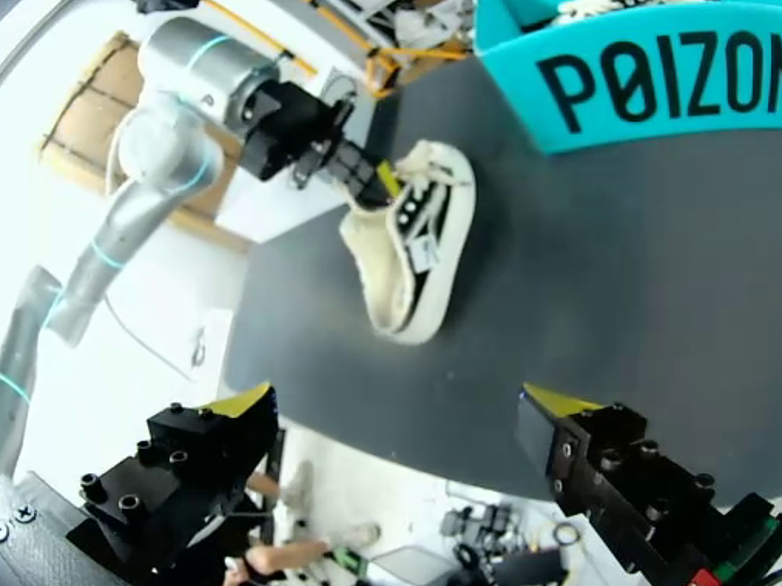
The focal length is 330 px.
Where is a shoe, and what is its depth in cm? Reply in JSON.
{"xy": [406, 244], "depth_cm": 32.1}
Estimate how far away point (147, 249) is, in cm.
121.6
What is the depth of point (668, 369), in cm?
18.7
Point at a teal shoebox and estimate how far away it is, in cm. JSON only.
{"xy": [594, 80], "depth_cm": 21.6}
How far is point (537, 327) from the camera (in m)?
0.284
